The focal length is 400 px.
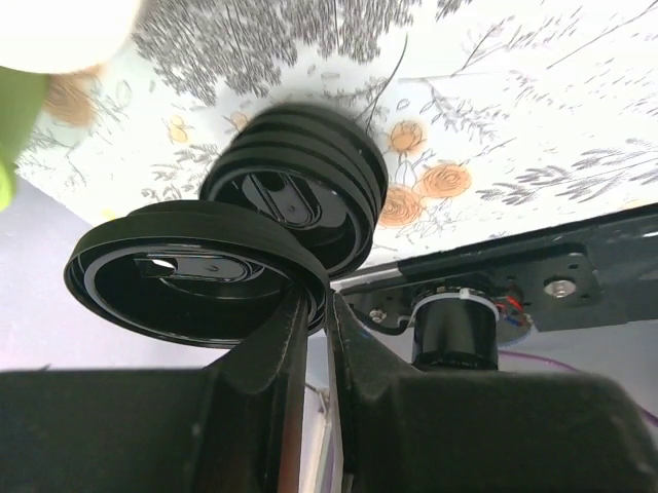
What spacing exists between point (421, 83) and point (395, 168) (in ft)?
0.184

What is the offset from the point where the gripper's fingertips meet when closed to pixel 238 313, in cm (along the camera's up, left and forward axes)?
(-0.9, 3.4, 2.4)

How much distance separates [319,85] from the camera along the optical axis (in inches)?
8.08

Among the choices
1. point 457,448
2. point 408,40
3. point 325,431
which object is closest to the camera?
point 457,448

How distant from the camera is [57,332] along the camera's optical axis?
0.369 metres

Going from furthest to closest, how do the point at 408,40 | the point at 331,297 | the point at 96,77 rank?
the point at 96,77 > the point at 408,40 > the point at 331,297

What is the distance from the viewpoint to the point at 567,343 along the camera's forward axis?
1.176ft

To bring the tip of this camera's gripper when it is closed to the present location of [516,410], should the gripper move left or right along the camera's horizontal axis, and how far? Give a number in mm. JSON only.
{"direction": "right", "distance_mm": 17}

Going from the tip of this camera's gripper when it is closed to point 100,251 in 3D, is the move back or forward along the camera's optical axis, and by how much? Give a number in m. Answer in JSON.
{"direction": "back", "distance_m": 0.038}

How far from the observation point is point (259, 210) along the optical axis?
0.700 feet

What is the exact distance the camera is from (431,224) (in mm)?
270

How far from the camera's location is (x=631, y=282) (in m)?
0.276

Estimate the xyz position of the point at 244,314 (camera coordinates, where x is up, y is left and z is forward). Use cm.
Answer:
(-2.8, 3.3, 17.3)

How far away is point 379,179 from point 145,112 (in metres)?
0.148

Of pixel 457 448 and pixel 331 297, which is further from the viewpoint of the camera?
pixel 331 297

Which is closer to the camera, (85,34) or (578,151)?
(85,34)

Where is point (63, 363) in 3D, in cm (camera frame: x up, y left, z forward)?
(-10.4, 23.8, 36.8)

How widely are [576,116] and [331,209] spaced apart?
0.408ft

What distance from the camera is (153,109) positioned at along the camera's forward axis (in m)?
0.241

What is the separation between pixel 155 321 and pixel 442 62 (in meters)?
0.168

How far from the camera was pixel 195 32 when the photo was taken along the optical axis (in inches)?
7.71

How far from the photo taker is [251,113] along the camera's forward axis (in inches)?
8.99

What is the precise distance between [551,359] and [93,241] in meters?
0.405

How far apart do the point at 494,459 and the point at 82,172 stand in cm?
34.6

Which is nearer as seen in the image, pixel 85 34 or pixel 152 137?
pixel 85 34

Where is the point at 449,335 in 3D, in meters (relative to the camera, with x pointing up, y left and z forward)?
(-0.060, -0.091, 0.285)

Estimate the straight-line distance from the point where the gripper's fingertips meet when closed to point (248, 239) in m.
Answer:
0.046
